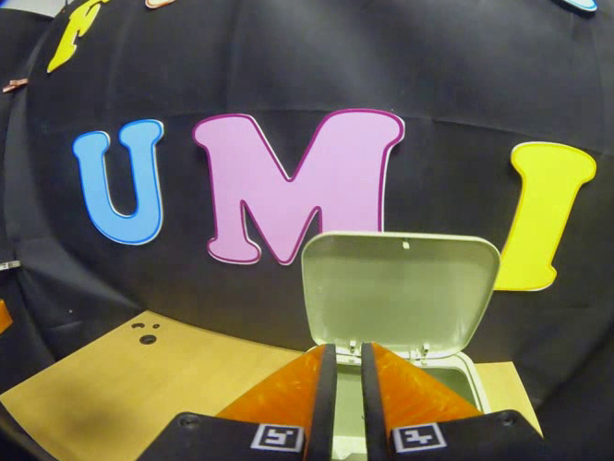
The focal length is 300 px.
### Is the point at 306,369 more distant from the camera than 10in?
nope

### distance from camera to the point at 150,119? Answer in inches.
18.8in

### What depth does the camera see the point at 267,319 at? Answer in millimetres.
640mm

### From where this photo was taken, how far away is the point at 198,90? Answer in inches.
17.2in

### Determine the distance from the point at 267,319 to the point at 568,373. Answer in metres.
0.776m

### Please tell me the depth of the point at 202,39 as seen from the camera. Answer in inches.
15.6in

